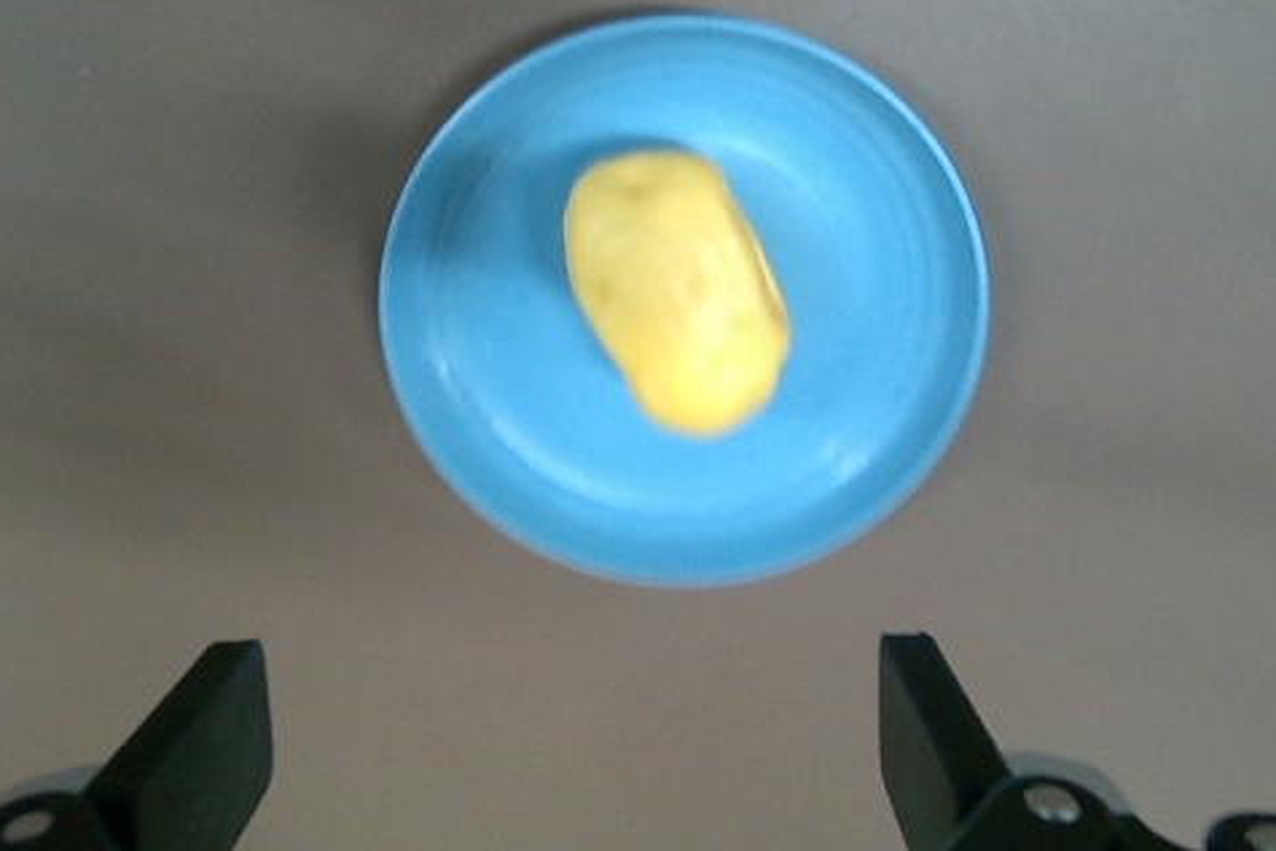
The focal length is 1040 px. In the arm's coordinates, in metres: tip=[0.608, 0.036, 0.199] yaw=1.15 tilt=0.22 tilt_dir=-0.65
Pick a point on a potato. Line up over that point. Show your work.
Potato: at (680, 291)
Going straight down, the gripper lands at: (625, 320)
Error right in the image ≈ 0.017 m
Error up in the image ≈ 0.009 m
Image right, in the arm's axes = (cos(yaw), sin(yaw)) = (cos(1.15), sin(1.15)) = (0.408, 0.913)
Image up, in the arm's axes = (-sin(yaw), cos(yaw)) = (-0.913, 0.408)
Move = error right × image right + error up × image up = 0.017 × (0.408, 0.913) + 0.009 × (-0.913, 0.408) = (-0.001, 0.019) m
Target = tip + move = (0.608, 0.036) + (-0.001, 0.019) = (0.607, 0.055) m
Length of the move = √((-0.001)² + 0.019²) = 0.019 m
Lined up already (within 0.02 m)? 0.019 < 0.02, so yes
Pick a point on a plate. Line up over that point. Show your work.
Plate: at (879, 251)
Going straight down, the gripper lands at: (625, 320)
Error right in the image ≈ 0.080 m
Error up in the image ≈ 0.009 m
Image right, in the arm's axes = (cos(yaw), sin(yaw)) = (cos(1.15), sin(1.15)) = (0.408, 0.913)
Image up, in the arm's axes = (-sin(yaw), cos(yaw)) = (-0.913, 0.408)
Move = error right × image right + error up × image up = 0.080 × (0.408, 0.913) + 0.009 × (-0.913, 0.408) = (0.024, 0.077) m
Target = tip + move = (0.608, 0.036) + (0.024, 0.077) = (0.632, 0.113) m
Length of the move = √(0.024² + 0.077²) = 0.081 m
Lined up already (within 0.02 m)? 0.081 ≥ 0.02, so no
